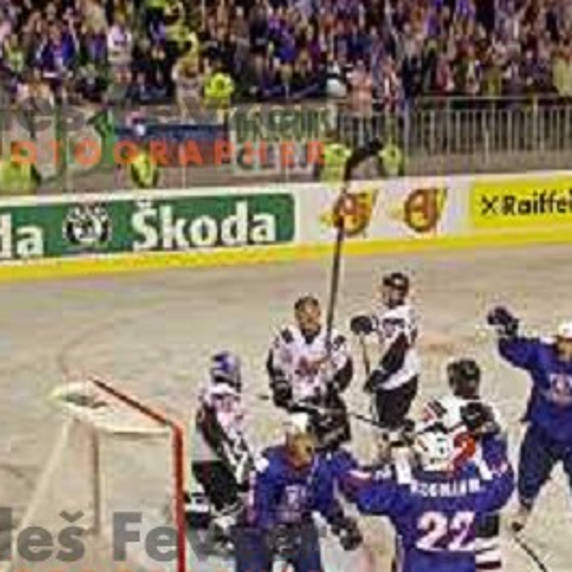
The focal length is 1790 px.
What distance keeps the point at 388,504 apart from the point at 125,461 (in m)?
4.45

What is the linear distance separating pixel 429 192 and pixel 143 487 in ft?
33.2

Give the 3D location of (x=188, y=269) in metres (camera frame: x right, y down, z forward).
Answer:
(-1.05, -0.17, 19.14)

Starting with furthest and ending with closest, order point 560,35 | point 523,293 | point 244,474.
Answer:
point 560,35 → point 523,293 → point 244,474

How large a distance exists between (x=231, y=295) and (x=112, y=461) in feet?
21.1

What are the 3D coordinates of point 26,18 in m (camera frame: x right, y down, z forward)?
(-2.98, -3.07, 20.64)

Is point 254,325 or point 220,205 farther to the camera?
point 220,205

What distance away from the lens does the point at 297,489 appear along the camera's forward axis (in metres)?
7.99

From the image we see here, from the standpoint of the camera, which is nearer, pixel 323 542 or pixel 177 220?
pixel 323 542

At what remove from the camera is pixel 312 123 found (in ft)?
64.1

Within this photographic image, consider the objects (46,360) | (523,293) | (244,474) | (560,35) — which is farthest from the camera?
(560,35)

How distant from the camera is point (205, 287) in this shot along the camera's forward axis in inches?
712

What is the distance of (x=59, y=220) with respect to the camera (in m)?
18.7

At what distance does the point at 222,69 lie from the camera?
70.2ft

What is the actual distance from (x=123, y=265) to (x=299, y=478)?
11.2 meters

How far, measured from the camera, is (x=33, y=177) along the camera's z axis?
18.5m

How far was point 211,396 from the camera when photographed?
9.19m

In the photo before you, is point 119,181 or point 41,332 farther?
point 119,181

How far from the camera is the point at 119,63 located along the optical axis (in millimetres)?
20949

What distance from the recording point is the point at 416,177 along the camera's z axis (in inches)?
803

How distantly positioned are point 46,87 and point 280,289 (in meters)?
3.96

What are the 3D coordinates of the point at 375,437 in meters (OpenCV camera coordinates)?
(0.60, 1.01, 11.93)

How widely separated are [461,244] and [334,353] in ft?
34.5
